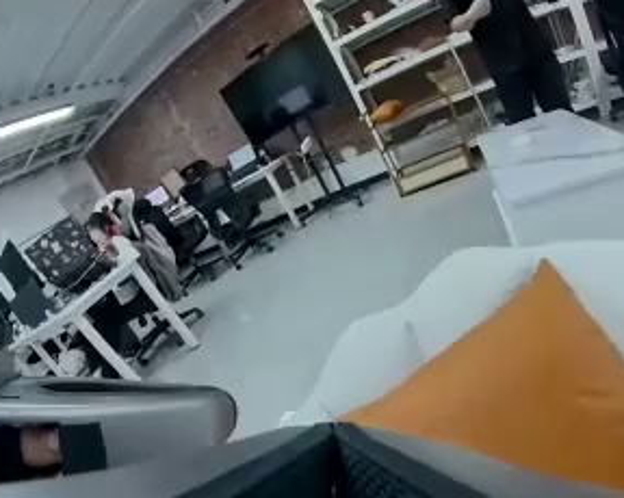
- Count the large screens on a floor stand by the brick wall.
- Just one.
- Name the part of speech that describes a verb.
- An adverb.
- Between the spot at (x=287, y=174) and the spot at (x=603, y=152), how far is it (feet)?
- 11.2 feet
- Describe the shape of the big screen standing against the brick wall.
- It is a flat rectangle.
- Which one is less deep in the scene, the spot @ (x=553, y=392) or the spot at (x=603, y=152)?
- The spot @ (x=553, y=392)
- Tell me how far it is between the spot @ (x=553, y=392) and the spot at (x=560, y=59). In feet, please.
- 9.6 feet
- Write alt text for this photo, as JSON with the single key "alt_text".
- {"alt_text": "Tilted view of an office with a brick wall, desks, office chairs, shelves and an orange cushion on a white seat in the foreground."}
